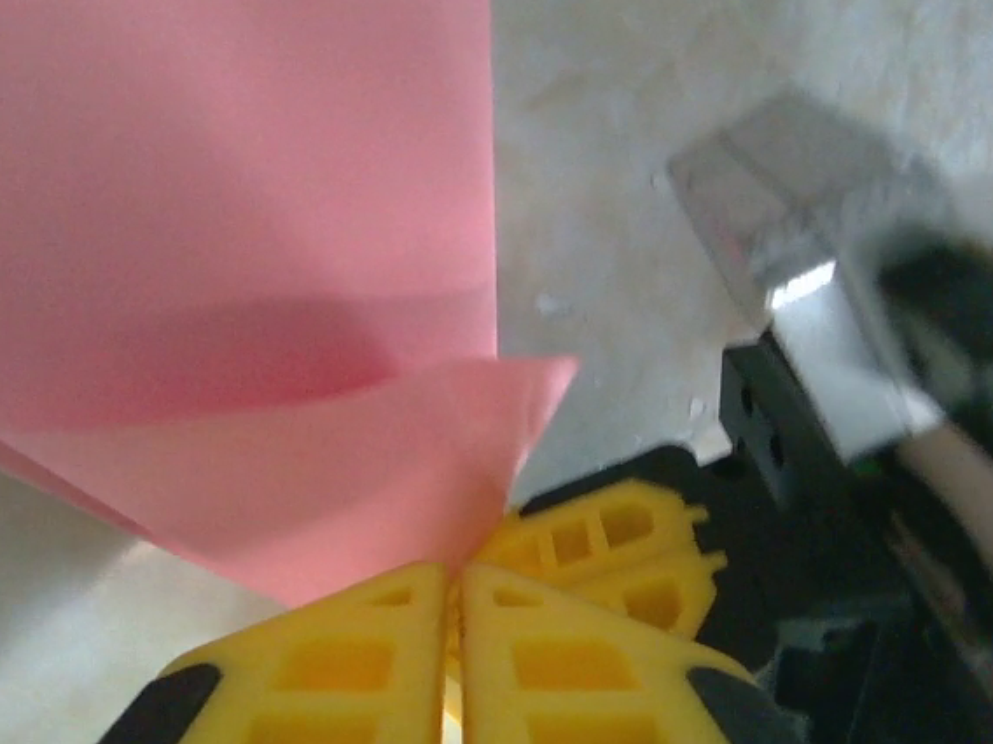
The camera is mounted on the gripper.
(1) Please check if the fingers are aligned to the sheet @ x=215, y=182 within 0.04 m.
Solution: No
(2) Would moving the gripper 0.02 m in its pointing direction leave it still before the sheet @ x=215, y=182?
Solution: Yes
